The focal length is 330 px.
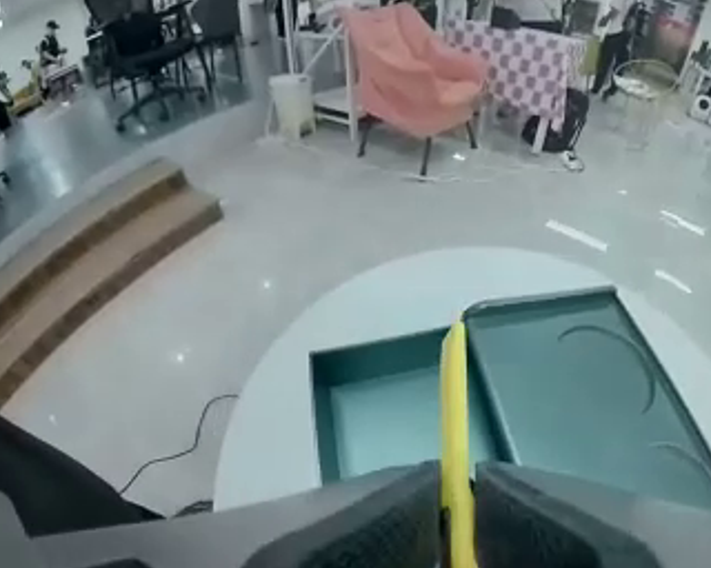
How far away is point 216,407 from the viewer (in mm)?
1678

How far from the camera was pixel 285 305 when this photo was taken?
6.825ft

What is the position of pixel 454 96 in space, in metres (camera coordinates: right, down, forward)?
(0.771, -1.635, 2.614)

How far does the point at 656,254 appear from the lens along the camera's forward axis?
2.007 m

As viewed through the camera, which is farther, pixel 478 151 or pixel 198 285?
pixel 478 151

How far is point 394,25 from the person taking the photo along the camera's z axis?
2944mm

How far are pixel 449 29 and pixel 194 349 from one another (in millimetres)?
3732

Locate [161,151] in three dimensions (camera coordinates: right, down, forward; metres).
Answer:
(-1.875, -1.222, 3.065)

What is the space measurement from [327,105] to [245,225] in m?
2.066

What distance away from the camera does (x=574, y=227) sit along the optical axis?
7.597ft

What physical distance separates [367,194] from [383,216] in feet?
1.136

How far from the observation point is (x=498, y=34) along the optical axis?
8.833 ft

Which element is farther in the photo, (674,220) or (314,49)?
(314,49)

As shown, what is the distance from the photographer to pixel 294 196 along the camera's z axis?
9.513 feet

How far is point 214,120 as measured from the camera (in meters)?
3.322

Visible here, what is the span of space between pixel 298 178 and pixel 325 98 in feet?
5.161
